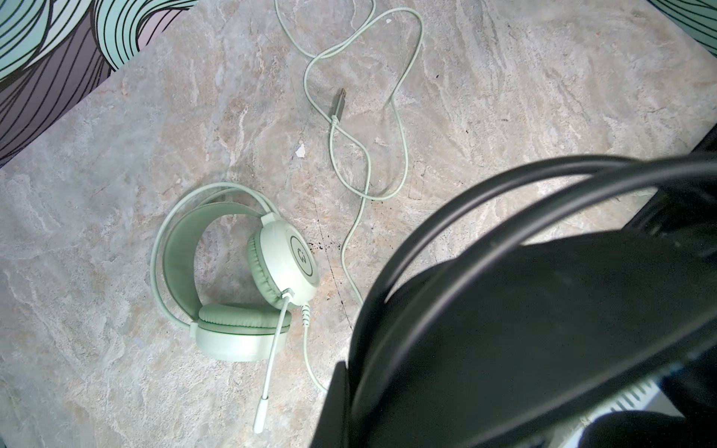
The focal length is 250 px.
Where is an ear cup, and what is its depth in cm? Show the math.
Pixel: (270, 291)
Endpoints: (250, 237), (274, 307)
Size in pixels = √((274 - 250)² + (307 - 237)²) = 74 px
Actual size ≈ 7.7 cm
Depth = focal length · actual size / size in pixels = 250 · 7.7 / 74 = 26.0 cm
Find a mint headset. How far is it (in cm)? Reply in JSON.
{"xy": [237, 332], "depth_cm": 25.7}
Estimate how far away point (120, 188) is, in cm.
38.5
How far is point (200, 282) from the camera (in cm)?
36.3
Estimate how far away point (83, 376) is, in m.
0.350
